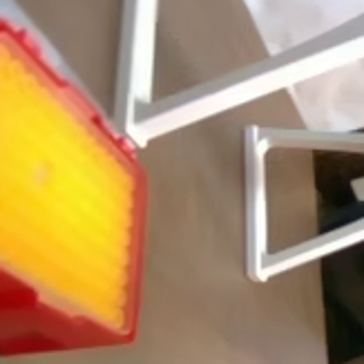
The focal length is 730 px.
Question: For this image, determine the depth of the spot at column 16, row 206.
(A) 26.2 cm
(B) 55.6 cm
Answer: (A)

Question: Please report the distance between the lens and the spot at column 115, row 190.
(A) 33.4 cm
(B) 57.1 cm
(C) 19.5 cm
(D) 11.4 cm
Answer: (A)

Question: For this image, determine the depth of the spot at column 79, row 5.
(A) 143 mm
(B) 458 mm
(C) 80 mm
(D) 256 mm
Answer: (B)

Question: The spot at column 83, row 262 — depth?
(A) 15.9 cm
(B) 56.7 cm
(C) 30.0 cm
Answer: (C)

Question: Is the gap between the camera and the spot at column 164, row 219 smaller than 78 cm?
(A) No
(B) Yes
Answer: (B)

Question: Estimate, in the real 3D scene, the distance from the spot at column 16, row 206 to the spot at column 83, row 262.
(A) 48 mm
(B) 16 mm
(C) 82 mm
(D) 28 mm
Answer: (A)

